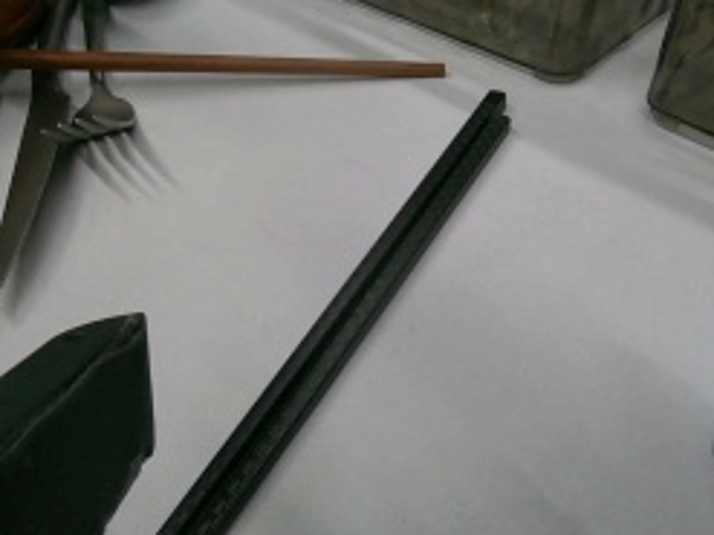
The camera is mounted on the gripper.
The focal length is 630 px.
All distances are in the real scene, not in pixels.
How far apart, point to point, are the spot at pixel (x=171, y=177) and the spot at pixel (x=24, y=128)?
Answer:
6.5 centimetres
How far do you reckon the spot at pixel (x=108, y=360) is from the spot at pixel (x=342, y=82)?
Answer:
18.2 centimetres
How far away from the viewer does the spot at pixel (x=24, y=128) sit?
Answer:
22.8 centimetres
